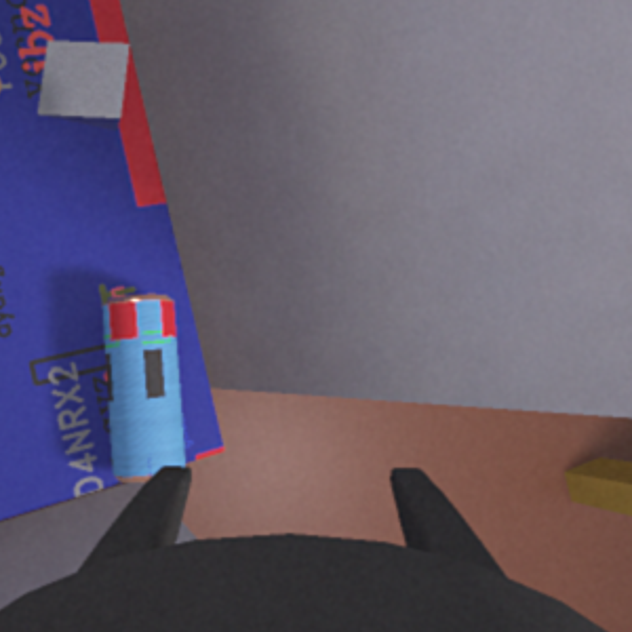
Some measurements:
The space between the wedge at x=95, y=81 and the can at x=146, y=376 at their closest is 14.2 centimetres.
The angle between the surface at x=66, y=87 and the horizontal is 23 degrees.
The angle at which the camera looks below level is 66 degrees.
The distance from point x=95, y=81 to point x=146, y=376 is 23.8 centimetres.
